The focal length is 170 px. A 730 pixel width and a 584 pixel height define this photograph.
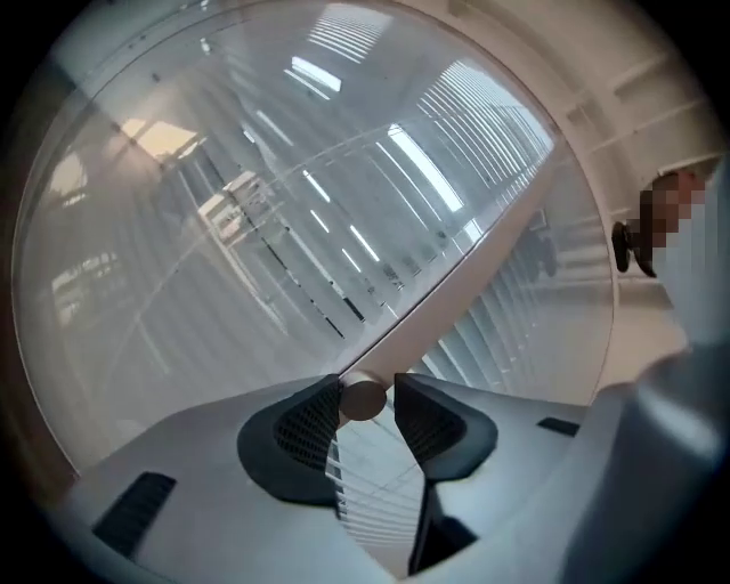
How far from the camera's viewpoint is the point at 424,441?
2.56 inches

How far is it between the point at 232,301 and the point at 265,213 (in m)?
0.07

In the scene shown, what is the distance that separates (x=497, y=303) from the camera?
168mm

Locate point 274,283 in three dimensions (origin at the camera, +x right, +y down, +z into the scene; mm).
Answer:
(-63, -6, 110)

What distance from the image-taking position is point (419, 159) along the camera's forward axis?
138 millimetres

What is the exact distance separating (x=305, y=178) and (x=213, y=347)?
14.4 cm

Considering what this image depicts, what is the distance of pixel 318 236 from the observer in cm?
11.7

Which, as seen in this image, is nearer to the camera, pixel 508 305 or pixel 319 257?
pixel 319 257

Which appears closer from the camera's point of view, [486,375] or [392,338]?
[392,338]

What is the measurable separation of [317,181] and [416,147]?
4.22 inches

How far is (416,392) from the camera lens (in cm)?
7.3

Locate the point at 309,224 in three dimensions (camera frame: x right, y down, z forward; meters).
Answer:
(-0.041, -0.049, 0.116)

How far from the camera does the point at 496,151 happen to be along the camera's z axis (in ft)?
0.54

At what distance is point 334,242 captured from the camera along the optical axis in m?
0.12

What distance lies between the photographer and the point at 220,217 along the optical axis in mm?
113

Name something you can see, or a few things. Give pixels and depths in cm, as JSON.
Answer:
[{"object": "single wand", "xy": [366, 400], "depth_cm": 9.3}]

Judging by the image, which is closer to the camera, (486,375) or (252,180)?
(252,180)

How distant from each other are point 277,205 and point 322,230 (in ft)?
0.14
